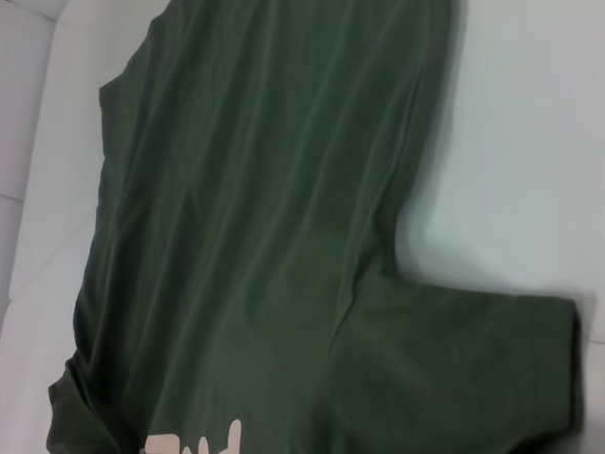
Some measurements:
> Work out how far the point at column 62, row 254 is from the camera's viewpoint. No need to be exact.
31 inches.
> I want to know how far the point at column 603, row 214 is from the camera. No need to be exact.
9 inches.
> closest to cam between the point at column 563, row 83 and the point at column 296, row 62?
The point at column 563, row 83.
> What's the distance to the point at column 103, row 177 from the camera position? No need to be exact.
28 inches.
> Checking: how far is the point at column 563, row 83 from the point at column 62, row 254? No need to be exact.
26 inches.
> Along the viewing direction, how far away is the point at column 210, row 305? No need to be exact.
17 inches.
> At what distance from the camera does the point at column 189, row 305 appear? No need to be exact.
18 inches.
